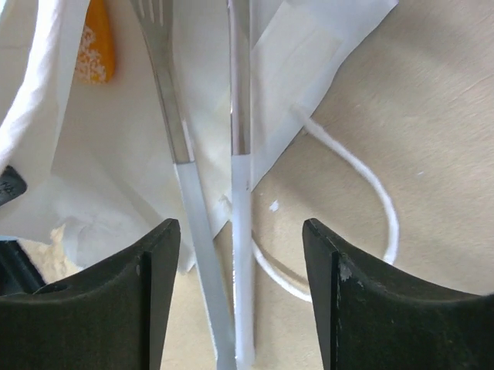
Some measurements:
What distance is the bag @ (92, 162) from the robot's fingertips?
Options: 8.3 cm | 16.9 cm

16.9 cm

